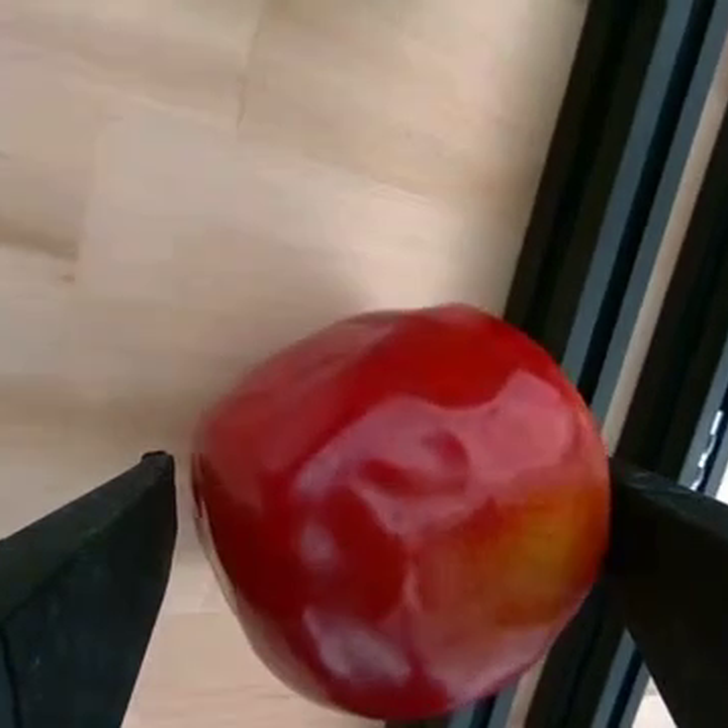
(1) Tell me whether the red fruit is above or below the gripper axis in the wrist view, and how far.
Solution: up 0.016 metres
